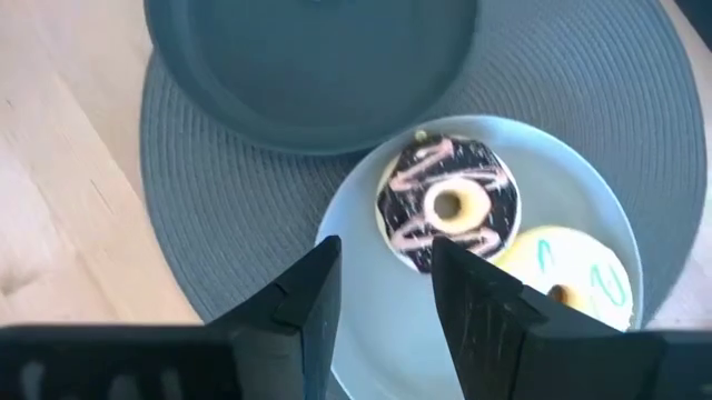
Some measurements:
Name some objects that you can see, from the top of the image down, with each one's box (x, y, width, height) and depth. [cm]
gray round placemat: [141, 0, 565, 321], 24.7 cm
dark teal plate: [145, 0, 332, 154], 22.7 cm
light blue plate: [316, 116, 327, 284], 22.0 cm
chocolate frosted donut: [376, 131, 145, 142], 20.3 cm
white frosted donut: [495, 227, 138, 104], 19.9 cm

